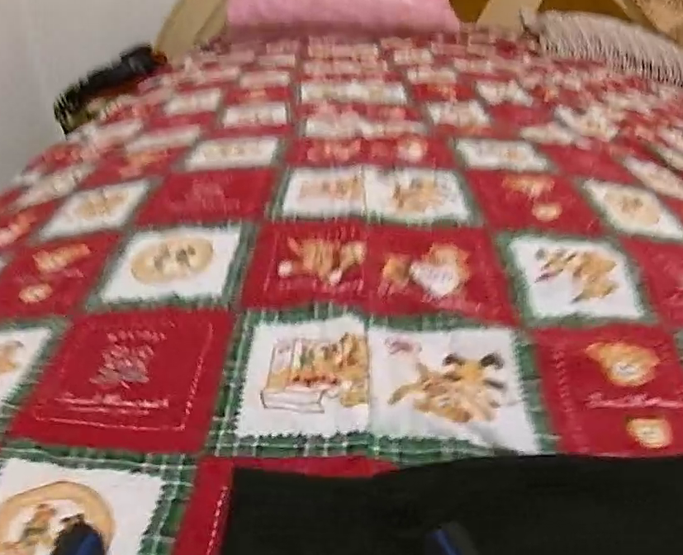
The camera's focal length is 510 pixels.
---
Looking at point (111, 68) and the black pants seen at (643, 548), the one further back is point (111, 68).
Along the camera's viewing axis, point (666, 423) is 19cm out.
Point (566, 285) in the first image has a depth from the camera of 27cm.
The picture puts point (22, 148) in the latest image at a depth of 147cm.
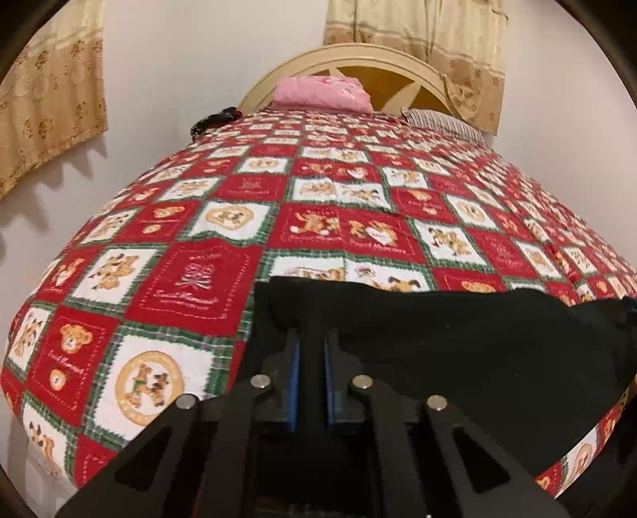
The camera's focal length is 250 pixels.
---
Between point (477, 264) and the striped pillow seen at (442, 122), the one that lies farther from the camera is the striped pillow seen at (442, 122).
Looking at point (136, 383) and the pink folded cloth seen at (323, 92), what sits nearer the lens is point (136, 383).
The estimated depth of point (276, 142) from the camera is 51cm.
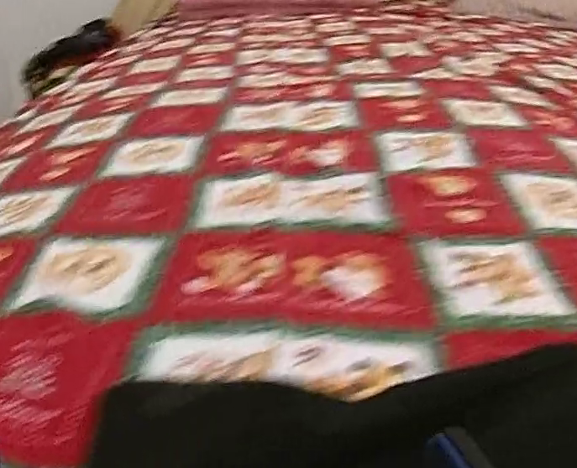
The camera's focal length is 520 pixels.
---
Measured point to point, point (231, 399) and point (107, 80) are 75cm apart.
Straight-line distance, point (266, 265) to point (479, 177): 20cm.
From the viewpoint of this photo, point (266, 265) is 30cm away.
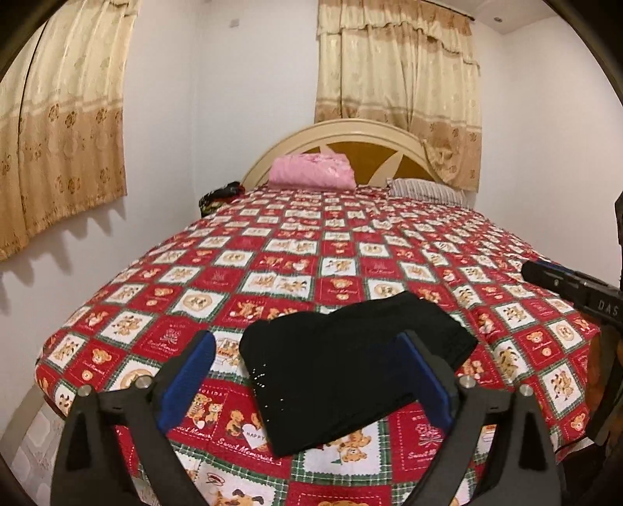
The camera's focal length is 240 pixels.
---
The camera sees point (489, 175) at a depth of 156cm.
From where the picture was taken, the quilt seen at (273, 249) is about 60cm away.
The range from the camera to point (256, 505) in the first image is 16cm.
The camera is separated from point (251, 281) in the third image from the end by 18cm.
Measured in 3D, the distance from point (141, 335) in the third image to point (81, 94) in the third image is 60cm.
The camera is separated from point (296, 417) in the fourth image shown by 19cm.
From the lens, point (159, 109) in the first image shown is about 67cm away.
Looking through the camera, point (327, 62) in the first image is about 88cm away.
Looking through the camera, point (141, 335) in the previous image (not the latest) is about 25cm away.
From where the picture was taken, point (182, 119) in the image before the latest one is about 55cm away.
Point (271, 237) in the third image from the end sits 23cm from the camera.
